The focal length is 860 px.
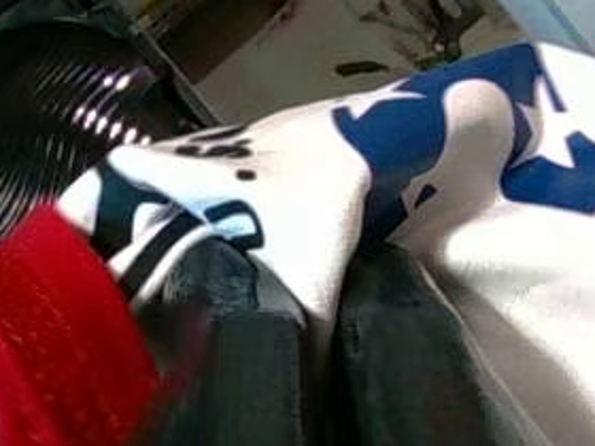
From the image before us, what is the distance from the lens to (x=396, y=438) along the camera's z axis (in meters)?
0.065

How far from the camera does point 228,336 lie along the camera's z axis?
0.070 meters

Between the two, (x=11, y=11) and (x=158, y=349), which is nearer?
(x=158, y=349)

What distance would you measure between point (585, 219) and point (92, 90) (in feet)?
2.331

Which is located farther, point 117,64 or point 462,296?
point 117,64

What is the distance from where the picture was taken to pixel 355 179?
94 millimetres

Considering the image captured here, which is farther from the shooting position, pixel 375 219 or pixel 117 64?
pixel 117 64

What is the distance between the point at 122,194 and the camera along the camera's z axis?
104 millimetres

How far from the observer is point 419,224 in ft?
0.338

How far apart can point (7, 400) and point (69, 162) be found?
0.698 metres

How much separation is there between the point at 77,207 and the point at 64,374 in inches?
1.11

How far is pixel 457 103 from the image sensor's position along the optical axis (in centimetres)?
10.5

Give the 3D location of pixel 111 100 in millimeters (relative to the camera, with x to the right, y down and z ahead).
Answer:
(-173, -112, 771)

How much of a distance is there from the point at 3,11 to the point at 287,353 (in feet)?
2.571

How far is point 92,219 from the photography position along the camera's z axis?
10.3 cm

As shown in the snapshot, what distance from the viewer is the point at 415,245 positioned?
4.08 inches

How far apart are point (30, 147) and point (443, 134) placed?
0.707 meters

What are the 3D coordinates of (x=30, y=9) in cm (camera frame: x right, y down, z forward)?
(-25.0, -19.9, 77.3)

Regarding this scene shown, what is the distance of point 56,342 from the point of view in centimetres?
8.7

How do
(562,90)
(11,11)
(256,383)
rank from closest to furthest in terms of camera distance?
(256,383) → (562,90) → (11,11)

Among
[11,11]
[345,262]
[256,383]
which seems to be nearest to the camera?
[256,383]

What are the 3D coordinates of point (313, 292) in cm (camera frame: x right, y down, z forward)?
(0.1, 0.7, 8.3)

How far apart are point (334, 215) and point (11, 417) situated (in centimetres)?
3.9
